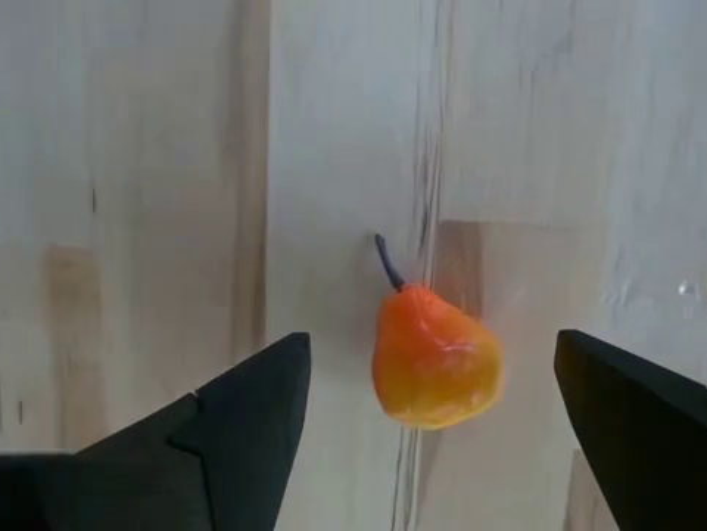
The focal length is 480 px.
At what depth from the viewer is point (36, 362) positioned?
0.135m

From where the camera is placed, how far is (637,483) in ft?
0.242

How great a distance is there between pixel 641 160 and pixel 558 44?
0.036 m

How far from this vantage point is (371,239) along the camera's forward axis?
123 millimetres

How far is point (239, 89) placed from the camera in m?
0.119

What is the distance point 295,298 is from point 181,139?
48mm

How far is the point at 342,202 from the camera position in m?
0.122

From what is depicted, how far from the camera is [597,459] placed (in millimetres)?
86

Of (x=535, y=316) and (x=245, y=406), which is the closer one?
(x=245, y=406)

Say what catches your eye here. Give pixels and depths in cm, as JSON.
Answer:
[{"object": "small orange pear-shaped fruit", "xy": [430, 359], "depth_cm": 10.3}]

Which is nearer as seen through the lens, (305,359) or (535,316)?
(305,359)

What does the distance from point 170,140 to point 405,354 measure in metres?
0.078

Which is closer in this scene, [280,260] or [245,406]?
[245,406]

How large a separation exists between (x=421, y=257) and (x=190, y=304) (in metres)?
0.062

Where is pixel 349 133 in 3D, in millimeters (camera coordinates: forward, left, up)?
(119, 1, 33)

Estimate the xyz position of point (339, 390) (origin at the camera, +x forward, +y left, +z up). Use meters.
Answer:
(0.131, 0.003, -0.034)

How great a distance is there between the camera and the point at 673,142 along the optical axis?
0.373 feet

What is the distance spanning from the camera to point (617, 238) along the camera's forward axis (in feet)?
0.390
